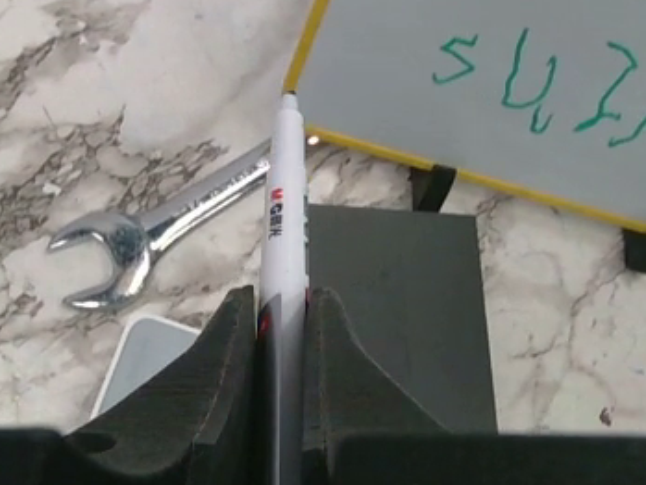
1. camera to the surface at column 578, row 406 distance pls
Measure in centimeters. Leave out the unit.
40.5
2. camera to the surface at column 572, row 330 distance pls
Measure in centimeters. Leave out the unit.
41.8
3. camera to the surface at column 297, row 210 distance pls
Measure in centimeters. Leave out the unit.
16.3
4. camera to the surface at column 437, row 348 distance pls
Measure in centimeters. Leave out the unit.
36.3
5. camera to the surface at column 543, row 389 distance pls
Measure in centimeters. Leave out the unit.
40.2
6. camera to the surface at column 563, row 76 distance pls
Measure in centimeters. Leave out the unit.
35.0
